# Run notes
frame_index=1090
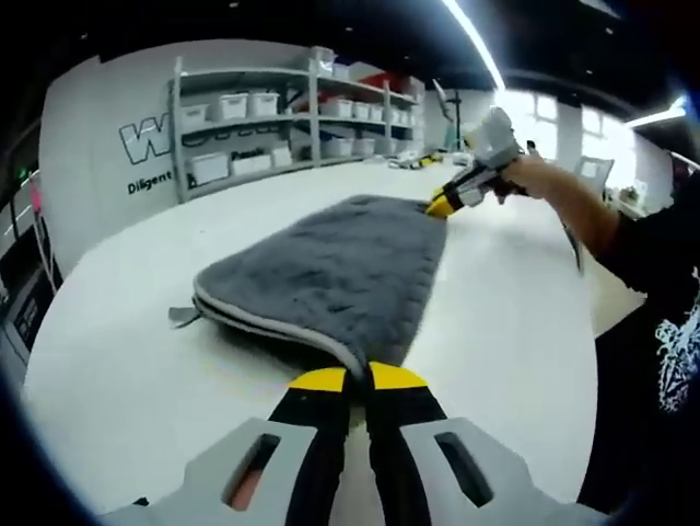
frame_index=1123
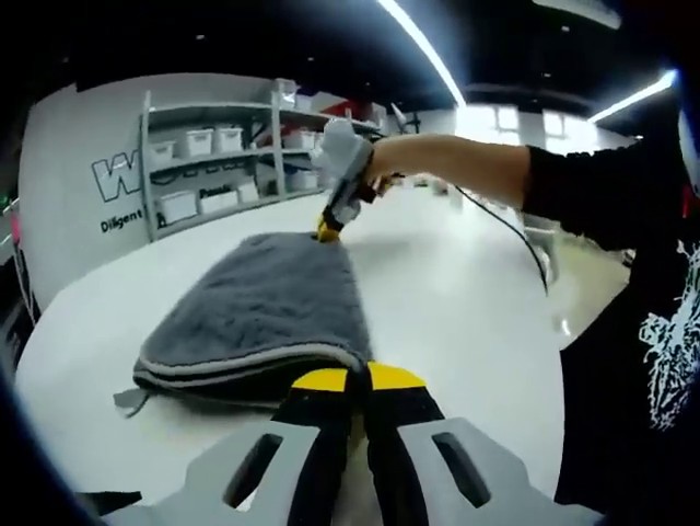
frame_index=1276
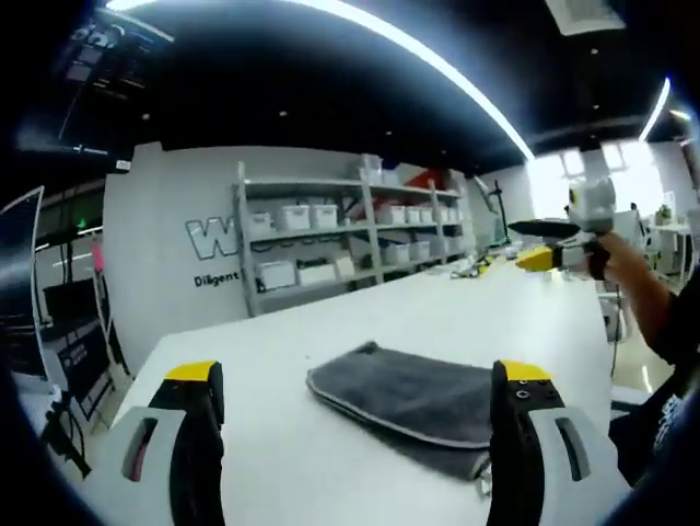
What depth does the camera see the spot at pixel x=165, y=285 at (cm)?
187

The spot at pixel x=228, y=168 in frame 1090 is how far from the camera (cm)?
201

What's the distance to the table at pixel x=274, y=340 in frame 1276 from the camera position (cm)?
66

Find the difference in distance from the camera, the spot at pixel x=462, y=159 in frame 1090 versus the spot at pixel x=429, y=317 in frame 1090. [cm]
115

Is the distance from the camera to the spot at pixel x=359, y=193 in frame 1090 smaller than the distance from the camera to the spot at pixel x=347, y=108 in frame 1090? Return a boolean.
True

